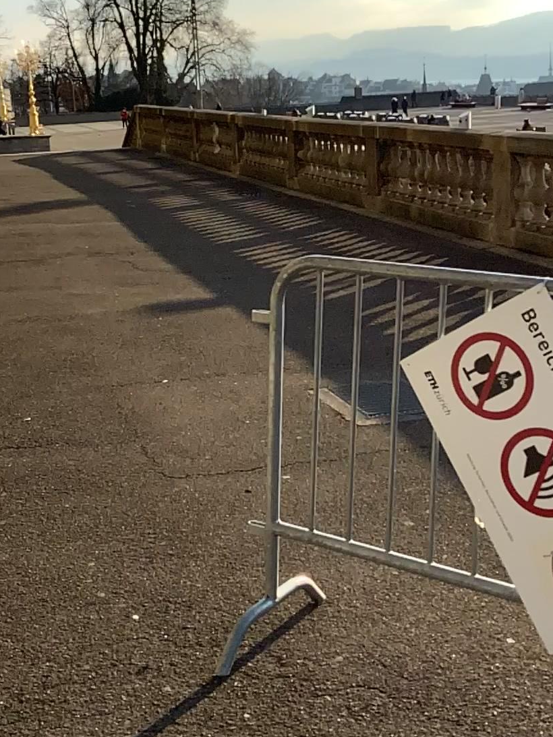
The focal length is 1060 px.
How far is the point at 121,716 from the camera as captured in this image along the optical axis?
2789mm

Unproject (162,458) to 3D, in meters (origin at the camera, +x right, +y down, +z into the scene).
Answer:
(-0.49, 0.39, 4.59)

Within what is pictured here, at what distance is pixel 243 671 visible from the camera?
9.78 feet

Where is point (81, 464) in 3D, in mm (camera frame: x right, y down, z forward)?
(-822, 403, 4539)

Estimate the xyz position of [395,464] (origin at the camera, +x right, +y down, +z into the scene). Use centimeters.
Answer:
(49, 39, 439)

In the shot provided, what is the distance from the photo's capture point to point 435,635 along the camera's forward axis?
3.18 m

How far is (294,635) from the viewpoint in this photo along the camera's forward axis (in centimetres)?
317

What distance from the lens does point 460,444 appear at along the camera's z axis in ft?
8.79

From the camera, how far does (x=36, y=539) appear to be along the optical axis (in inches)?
151

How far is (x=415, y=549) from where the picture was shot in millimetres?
3747

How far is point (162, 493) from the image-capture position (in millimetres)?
4226

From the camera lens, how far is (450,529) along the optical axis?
12.8ft
